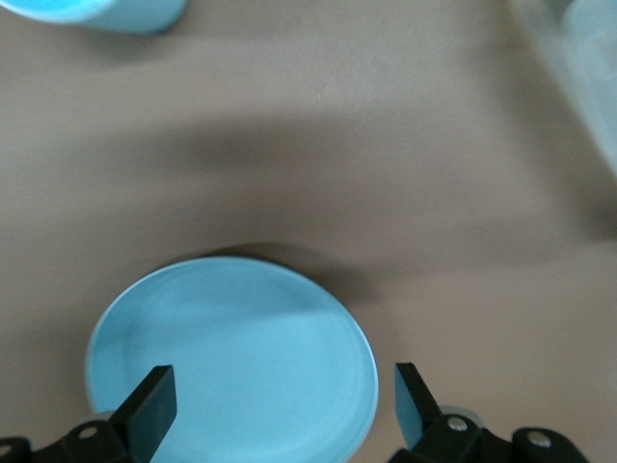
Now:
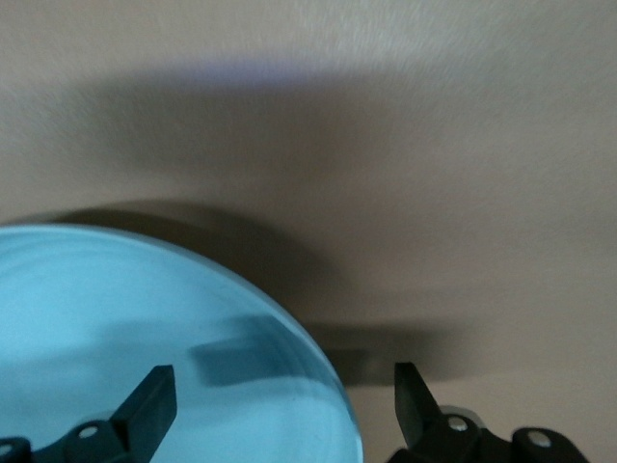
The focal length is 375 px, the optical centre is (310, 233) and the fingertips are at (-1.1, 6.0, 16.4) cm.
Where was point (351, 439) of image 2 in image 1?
[371, 367]
